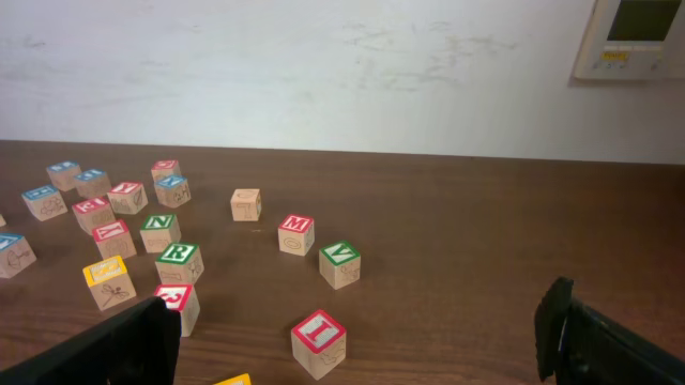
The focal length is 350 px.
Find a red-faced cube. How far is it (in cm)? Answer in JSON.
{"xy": [126, 196], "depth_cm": 42.8}
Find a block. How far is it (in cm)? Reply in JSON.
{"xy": [319, 335], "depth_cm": 25.5}
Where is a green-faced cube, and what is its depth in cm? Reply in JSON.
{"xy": [338, 256], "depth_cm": 33.3}
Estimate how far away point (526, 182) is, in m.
0.54
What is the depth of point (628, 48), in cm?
53.2
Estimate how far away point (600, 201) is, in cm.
48.9
